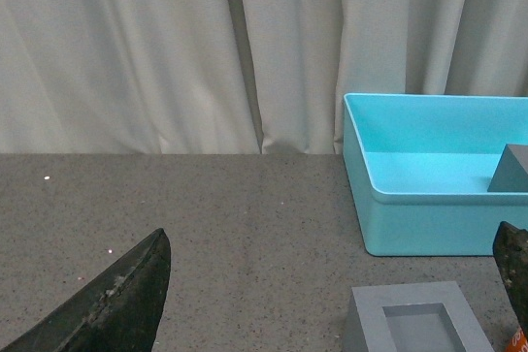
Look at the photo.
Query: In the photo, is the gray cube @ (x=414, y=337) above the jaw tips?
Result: no
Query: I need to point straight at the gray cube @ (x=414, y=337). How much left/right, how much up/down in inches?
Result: 3.3 right / 7.6 down
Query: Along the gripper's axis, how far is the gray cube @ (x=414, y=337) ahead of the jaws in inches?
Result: 4.3
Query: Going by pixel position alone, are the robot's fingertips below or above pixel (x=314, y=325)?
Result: above
